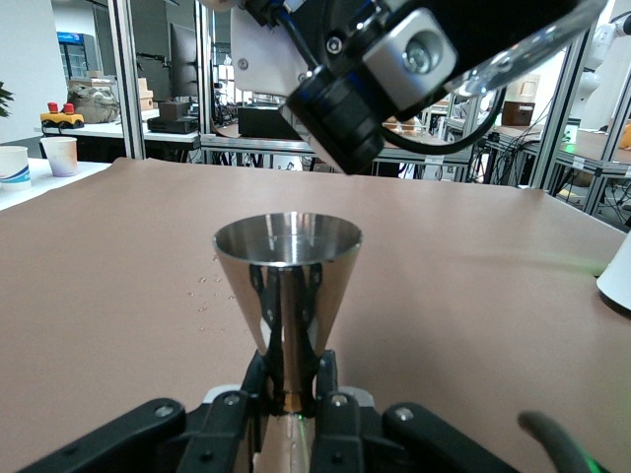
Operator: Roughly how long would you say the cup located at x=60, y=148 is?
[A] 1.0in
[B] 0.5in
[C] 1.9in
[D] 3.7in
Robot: D
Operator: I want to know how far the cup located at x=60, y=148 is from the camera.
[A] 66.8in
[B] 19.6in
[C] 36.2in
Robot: C
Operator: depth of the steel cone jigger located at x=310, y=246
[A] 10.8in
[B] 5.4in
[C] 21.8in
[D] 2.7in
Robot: B
